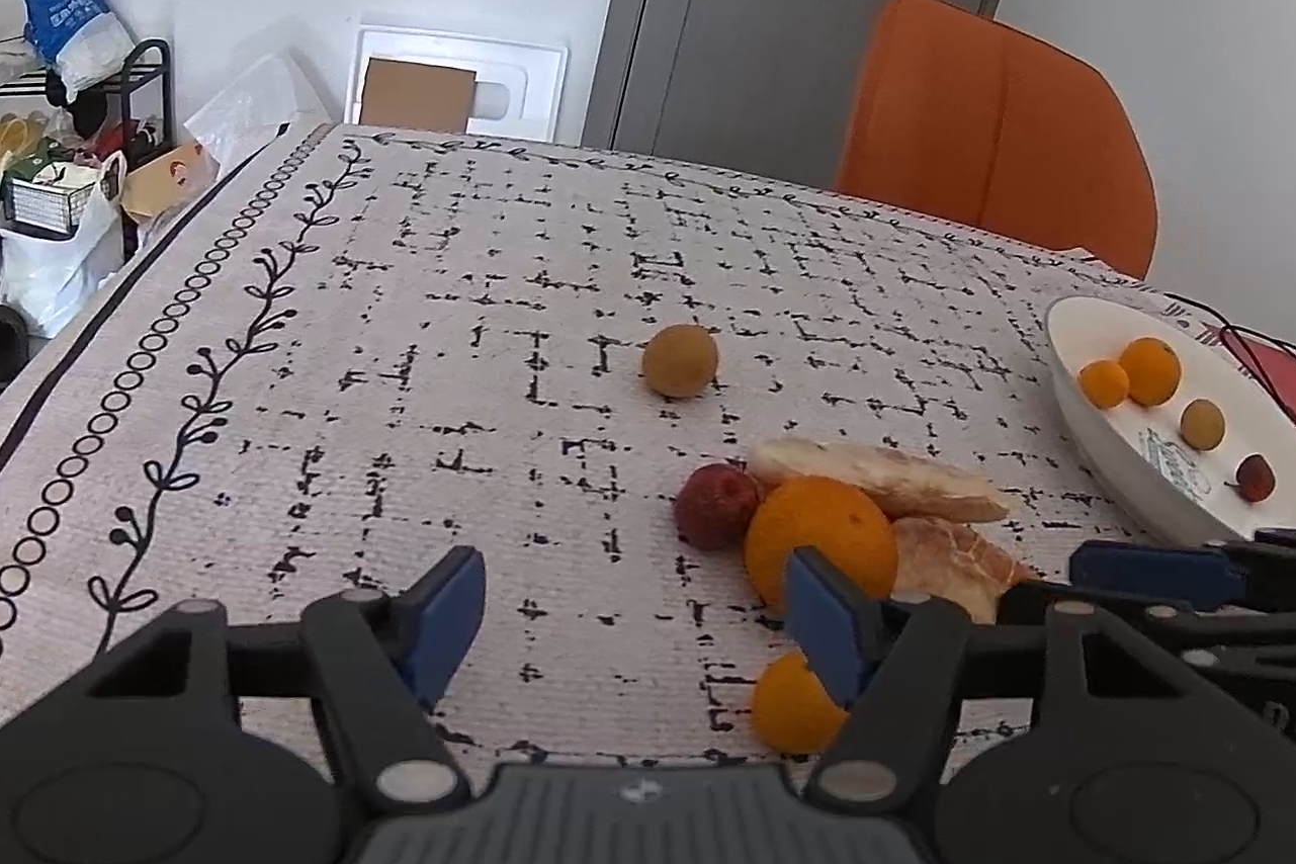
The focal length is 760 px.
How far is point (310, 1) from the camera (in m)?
1.382
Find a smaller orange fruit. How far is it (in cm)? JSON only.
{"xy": [1149, 362], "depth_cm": 33.5}
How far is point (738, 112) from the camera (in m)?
1.634
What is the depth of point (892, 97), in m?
0.660
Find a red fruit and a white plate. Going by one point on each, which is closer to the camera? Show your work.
Red fruit: at (716, 504), depth ≈ 20.7 cm
White plate: at (1178, 495), depth ≈ 22.9 cm
Compare the depths: 20.7 < 22.9
Closer: red fruit
